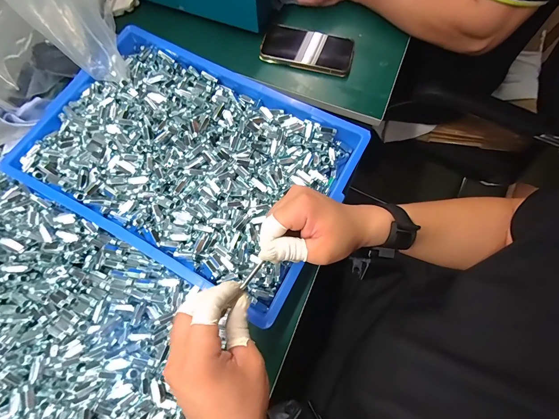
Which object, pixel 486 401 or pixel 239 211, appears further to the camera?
pixel 239 211

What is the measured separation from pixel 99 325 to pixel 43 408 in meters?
0.092

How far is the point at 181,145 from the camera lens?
0.406m

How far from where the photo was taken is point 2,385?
0.327 meters

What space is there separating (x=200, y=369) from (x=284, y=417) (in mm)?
103

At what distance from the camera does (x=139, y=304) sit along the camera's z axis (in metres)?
0.364

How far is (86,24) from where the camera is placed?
0.424 metres

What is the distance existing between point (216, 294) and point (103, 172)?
0.852ft

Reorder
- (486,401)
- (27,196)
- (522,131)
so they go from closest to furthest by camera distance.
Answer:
(486,401) < (27,196) < (522,131)

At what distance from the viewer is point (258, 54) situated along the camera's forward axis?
499 millimetres

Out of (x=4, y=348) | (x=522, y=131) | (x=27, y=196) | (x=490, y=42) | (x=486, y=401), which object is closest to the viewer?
(x=486, y=401)

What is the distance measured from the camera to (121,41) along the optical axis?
0.479m

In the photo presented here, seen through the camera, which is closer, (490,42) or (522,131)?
(490,42)

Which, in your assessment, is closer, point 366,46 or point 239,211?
point 239,211

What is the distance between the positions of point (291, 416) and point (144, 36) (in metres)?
0.557

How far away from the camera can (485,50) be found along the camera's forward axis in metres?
0.478

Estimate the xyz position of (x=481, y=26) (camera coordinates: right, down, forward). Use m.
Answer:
(0.305, -0.277, 0.443)

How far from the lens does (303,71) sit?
0.497 meters

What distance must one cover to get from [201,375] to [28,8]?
501 millimetres

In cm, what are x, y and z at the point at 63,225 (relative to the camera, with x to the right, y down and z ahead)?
(-28.4, 2.1, 38.6)

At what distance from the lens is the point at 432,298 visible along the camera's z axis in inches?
16.64

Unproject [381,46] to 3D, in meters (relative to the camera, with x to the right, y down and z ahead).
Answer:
(0.178, -0.286, 0.513)

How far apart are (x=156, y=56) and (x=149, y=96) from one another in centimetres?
8.2
